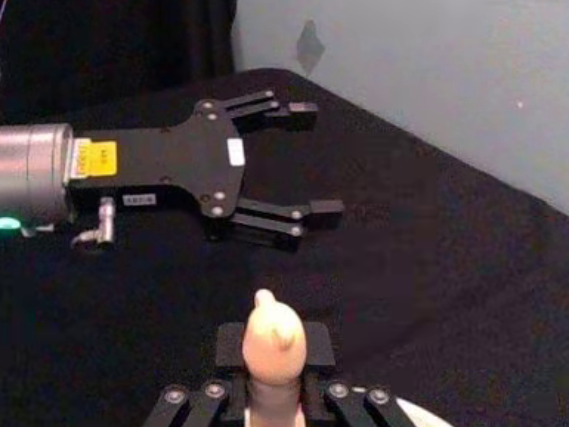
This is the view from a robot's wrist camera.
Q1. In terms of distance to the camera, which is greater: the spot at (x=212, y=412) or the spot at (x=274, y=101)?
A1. the spot at (x=274, y=101)

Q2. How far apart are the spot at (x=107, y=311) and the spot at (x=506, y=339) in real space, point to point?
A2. roughly 26.8 centimeters

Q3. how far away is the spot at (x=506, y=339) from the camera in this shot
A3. roughly 38.8 centimeters

